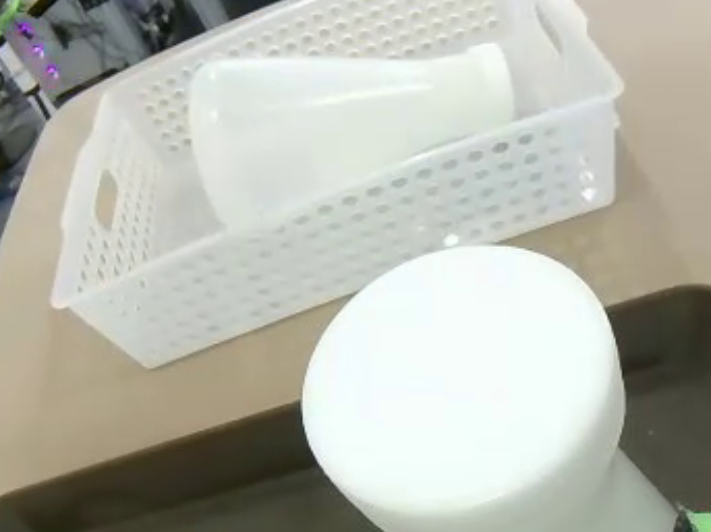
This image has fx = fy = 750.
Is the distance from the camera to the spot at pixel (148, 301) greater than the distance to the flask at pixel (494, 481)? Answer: yes
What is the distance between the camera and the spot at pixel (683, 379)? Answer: 28 cm
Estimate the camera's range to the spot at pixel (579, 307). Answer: 11 cm
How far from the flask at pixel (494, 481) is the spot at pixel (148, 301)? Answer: 29 cm
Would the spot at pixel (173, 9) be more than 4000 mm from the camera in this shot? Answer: no
